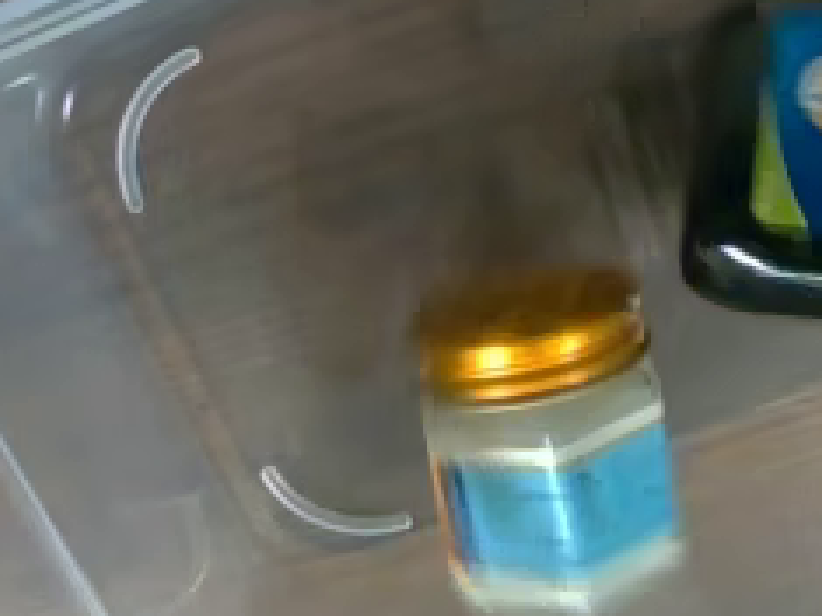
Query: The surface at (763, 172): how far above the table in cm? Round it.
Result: 3
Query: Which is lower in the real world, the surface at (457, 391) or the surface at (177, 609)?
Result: surface at (177, 609)
